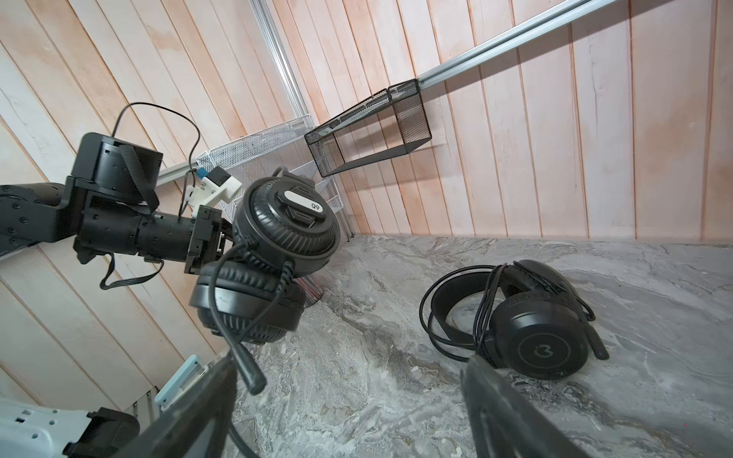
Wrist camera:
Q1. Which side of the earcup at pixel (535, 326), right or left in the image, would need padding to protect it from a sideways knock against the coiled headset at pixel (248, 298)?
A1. Left

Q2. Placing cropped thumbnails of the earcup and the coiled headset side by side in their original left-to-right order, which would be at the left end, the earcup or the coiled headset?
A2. The coiled headset

